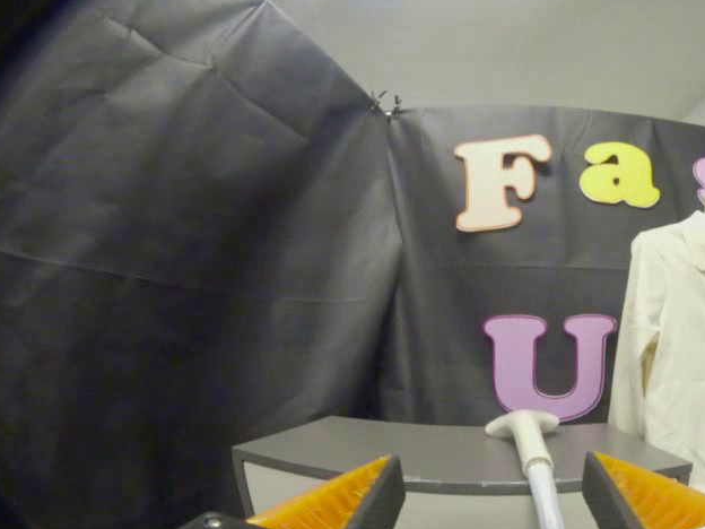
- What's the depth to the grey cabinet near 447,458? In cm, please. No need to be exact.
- 38 centimetres or so.
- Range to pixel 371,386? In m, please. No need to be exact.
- It's about 0.77 metres away.
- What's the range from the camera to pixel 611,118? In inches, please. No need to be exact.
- It's roughly 35 inches from the lens.
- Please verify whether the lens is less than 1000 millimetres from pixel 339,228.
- yep
